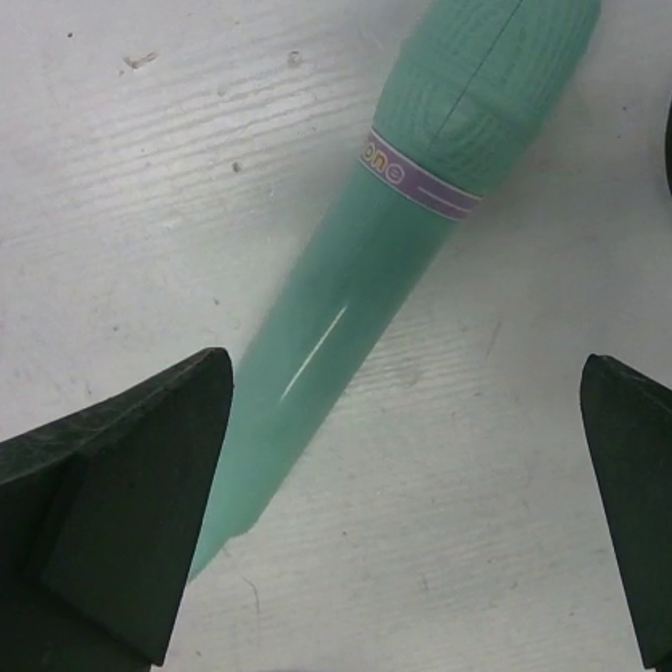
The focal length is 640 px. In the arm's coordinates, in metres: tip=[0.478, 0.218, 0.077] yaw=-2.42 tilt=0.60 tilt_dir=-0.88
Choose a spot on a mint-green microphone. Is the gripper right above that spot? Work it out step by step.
Mint-green microphone: pixel (341, 319)
Spot straight below the gripper: (404, 308)
Offset right in the picture ≈ -0.019 m
Offset up in the picture ≈ -0.002 m
Picture right, in the arm's axes = (cos(yaw), sin(yaw)) = (cos(-2.42), sin(-2.42)) = (-0.751, -0.661)
Picture up, in the arm's axes = (-sin(yaw), cos(yaw)) = (0.661, -0.751)
Move = offset right × picture right + offset up × picture up = -0.019 × (-0.751, -0.661) + (-0.002) × (0.661, -0.751) = (0.013, 0.014) m
Target = tip + move = (0.478, 0.218) + (0.013, 0.014) = (0.491, 0.232) m
Length of the move = √(0.013² + 0.014²) = 0.019 m
Lined up (within 0.02 m)? 0.019 < 0.02, so yes
